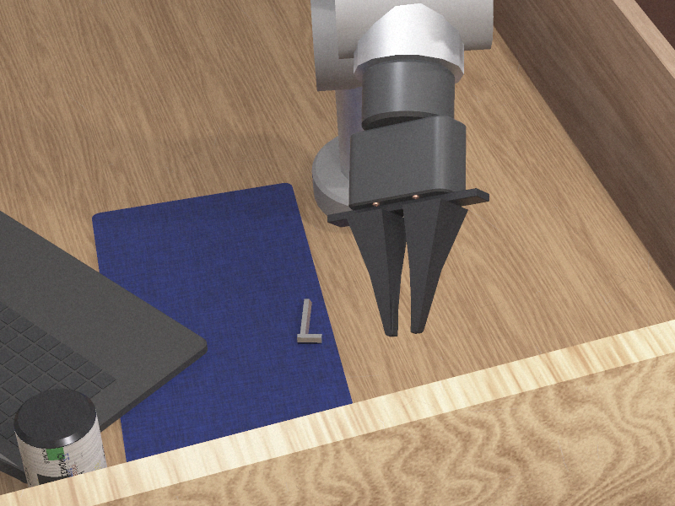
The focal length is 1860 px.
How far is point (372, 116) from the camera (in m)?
1.308
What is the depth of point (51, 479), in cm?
149.0
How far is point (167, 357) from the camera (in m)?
1.687
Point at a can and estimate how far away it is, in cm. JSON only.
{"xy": [58, 436], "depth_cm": 146.9}
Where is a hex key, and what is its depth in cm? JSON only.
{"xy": [305, 325], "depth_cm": 171.5}
